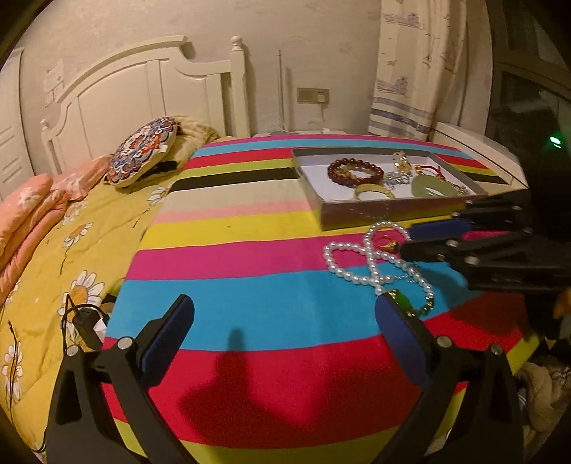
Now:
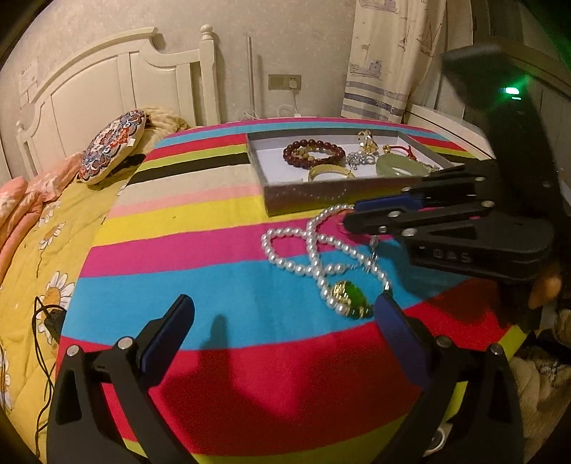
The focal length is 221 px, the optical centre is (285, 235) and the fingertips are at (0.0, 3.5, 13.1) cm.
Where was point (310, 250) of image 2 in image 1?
[370, 262]
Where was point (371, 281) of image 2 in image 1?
[416, 291]
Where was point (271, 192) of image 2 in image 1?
[327, 209]
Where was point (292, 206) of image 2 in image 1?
[345, 222]
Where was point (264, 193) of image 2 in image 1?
[321, 210]
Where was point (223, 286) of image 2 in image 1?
[286, 293]
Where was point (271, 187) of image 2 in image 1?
[328, 205]
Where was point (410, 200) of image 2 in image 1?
[461, 224]
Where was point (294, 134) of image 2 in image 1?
[336, 152]
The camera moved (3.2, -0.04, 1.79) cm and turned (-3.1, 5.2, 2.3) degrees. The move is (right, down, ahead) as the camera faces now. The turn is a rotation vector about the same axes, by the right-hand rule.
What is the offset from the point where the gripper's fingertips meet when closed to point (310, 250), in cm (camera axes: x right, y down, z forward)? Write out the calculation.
Same point in image 1: (370, 262)
Lens distortion: too large to triangulate
Estimated depth ≈ 16.6 cm
Right of the camera = (x - centre x) × depth / focal length = (310 - 285) × 16.6 / 221 = 1.9 cm
Down from the camera = (y - centre y) × depth / focal length = (250 - 235) × 16.6 / 221 = 1.1 cm
Offset = (right, down, depth) - fingertips = (1.9, 1.1, 16.6) - (0.0, 3.5, 13.1) = (1.9, -2.4, 3.5) cm
Would the fingertips close on that exact spot? no
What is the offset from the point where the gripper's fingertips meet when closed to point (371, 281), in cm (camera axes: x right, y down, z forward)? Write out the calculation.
Same point in image 1: (416, 291)
Lens distortion: too large to triangulate
Estimated depth ≈ 15.0 cm
Right of the camera ≈ 6.3 cm
Down from the camera ≈ 3.4 cm
Offset = (right, down, depth) - fingertips = (6.3, 3.4, 15.0) - (0.0, 3.5, 13.1) = (6.3, -0.1, 1.9) cm
Would the fingertips close on that exact spot? no
